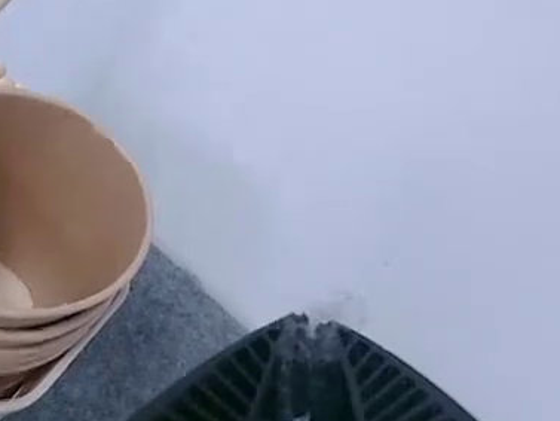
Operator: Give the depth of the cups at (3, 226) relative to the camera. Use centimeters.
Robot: The camera is 26.9 centimetres from the cups at (3, 226).
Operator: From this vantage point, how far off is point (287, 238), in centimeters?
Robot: I'd say 44.4 centimetres.
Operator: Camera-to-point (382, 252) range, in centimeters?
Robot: Depth: 42.3 centimetres.
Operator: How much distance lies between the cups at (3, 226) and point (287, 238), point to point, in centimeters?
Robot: They're about 20.6 centimetres apart.
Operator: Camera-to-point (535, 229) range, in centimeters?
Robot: Somewhere near 37.6 centimetres.
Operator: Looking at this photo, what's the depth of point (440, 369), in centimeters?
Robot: Somewhere near 45.7 centimetres.
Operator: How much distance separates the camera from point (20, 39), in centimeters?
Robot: Estimated at 43.5 centimetres.
